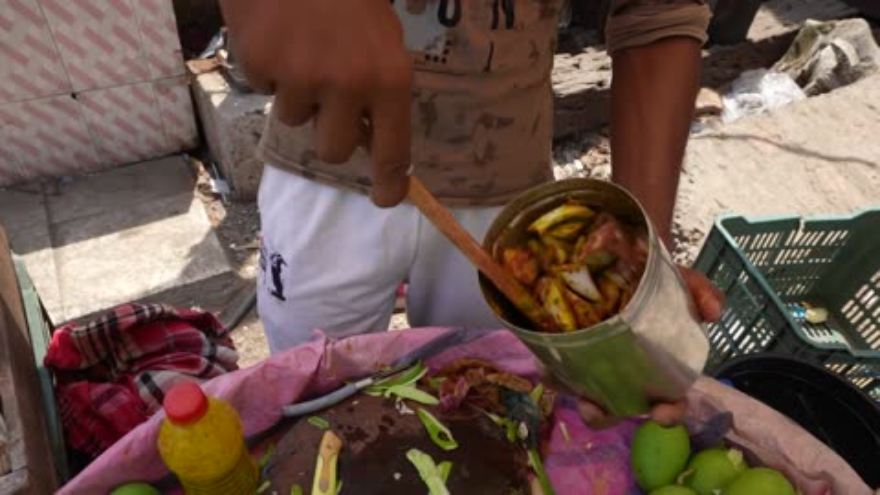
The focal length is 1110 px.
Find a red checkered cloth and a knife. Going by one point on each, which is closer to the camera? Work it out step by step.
Red checkered cloth: at (131, 367), depth ≈ 123.3 cm
Knife: at (384, 374), depth ≈ 104.9 cm
Comparison: 104.9 < 123.3
Closer to the camera: knife
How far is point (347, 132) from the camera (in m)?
0.746
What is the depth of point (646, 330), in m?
0.806
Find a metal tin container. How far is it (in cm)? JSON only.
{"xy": [624, 338], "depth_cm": 80.1}
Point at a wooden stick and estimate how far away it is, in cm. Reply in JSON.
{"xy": [479, 255], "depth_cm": 84.1}
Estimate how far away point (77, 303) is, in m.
1.666
